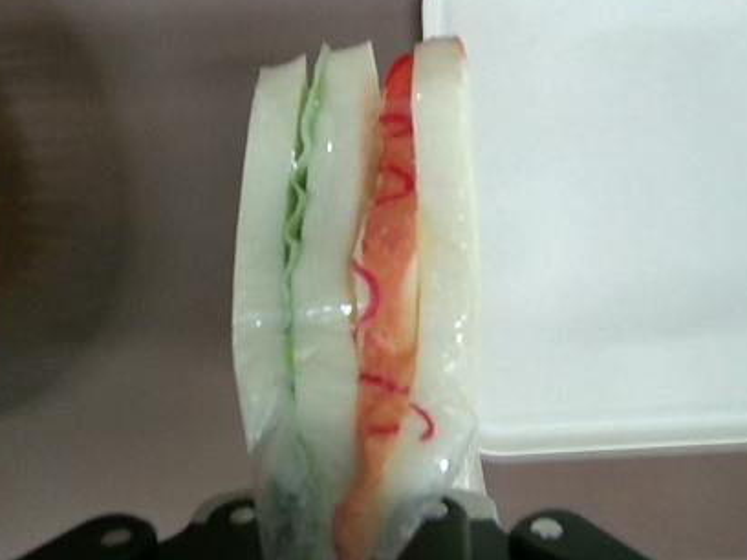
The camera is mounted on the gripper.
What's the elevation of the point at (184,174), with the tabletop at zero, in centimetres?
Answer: 0.0 cm.
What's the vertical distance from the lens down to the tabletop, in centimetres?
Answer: 31.5 cm.
